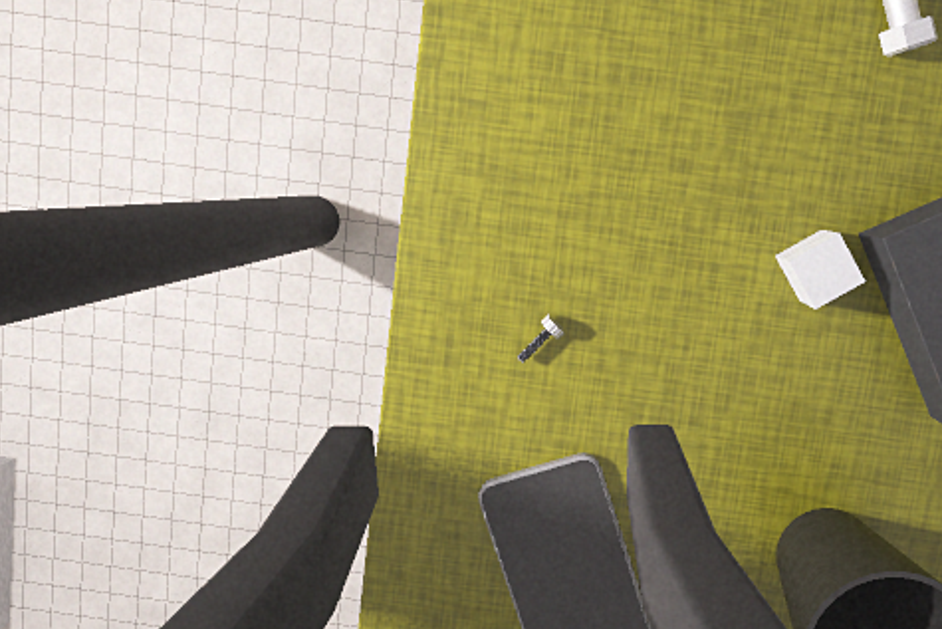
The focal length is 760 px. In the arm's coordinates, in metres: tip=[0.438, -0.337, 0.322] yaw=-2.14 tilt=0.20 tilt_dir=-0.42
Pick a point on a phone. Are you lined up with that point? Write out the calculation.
Phone: pixel (566, 556)
Where the gripper would land: (556, 269)
Error right in the image ≈ 0.007 m
Error up in the image ≈ -0.168 m
Image right, in the arm's axes = (cos(yaw), sin(yaw)) = (cos(-2.14), sin(-2.14)) = (-0.539, -0.842)
Image up, in the arm's axes = (-sin(yaw), cos(yaw)) = (0.842, -0.539)
Move = error right × image right + error up × image up = 0.007 × (-0.539, -0.842) + (-0.168) × (0.842, -0.539) = (-0.145, 0.085) m
New position = tip + move = (0.438, -0.337) + (-0.145, 0.085) = (0.293, -0.252) m
Length of the move = √((-0.145)² + 0.085²) = 0.168 m
Lined up (within 0.02 m)? 0.168 ≥ 0.02, so no
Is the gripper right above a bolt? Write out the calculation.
Bolt: pixel (542, 338)
Where the gripper would land: (556, 269)
Error right in the image ≈ -0.008 m
Error up in the image ≈ -0.038 m
Image right, in the arm's axes = (cos(yaw), sin(yaw)) = (cos(-2.14), sin(-2.14)) = (-0.539, -0.842)
Image up, in the arm's axes = (-sin(yaw), cos(yaw)) = (0.842, -0.539)
Move = error right × image right + error up × image up = -0.008 × (-0.539, -0.842) + (-0.038) × (0.842, -0.539) = (-0.028, 0.027) m
New position = tip + move = (0.438, -0.337) + (-0.028, 0.027) = (0.410, -0.310) m
Length of the move = √((-0.028)² + 0.027²) = 0.039 m
Lined up (within 0.02 m)? 0.039 ≥ 0.02, so no
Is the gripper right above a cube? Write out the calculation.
Cube: pixel (820, 268)
Where the gripper would land: (556, 269)
Error right in the image ≈ 0.139 m
Error up in the image ≈ 0.005 m
Image right, in the arm's axes = (cos(yaw), sin(yaw)) = (cos(-2.14), sin(-2.14)) = (-0.539, -0.842)
Image up, in the arm's axes = (-sin(yaw), cos(yaw)) = (0.842, -0.539)
Move = error right × image right + error up × image up = 0.139 × (-0.539, -0.842) + 0.005 × (0.842, -0.539) = (-0.071, -0.120) m
New position = tip + move = (0.438, -0.337) + (-0.071, -0.120) = (0.367, -0.457) m
Length of the move = √((-0.071)² + (-0.120)²) = 0.139 m
Lined up (within 0.02 m)? 0.139 ≥ 0.02, so no
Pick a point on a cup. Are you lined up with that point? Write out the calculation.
Cup: pixel (869, 610)
Where the gripper would land: (556, 269)
Error right in the image ≈ 0.179 m
Error up in the image ≈ -0.191 m
Image right, in the arm's axes = (cos(yaw), sin(yaw)) = (cos(-2.14), sin(-2.14)) = (-0.539, -0.842)
Image up, in the arm's axes = (-sin(yaw), cos(yaw)) = (0.842, -0.539)
Move = error right × image right + error up × image up = 0.179 × (-0.539, -0.842) + (-0.191) × (0.842, -0.539) = (-0.257, -0.048) m
New position = tip + move = (0.438, -0.337) + (-0.257, -0.048) = (0.181, -0.385) m
Length of the move = √((-0.257)² + (-0.048)²) = 0.261 m
Lined up (within 0.02 m)? 0.261 ≥ 0.02, so no
